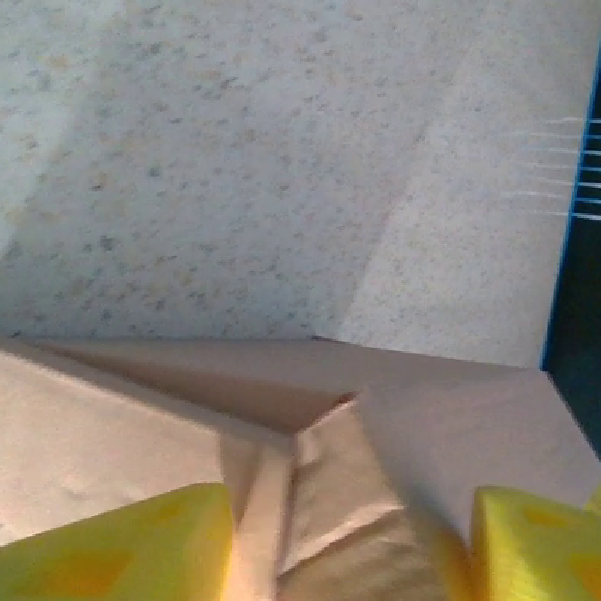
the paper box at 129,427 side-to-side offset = 4cm to the left
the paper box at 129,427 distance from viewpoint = 11cm
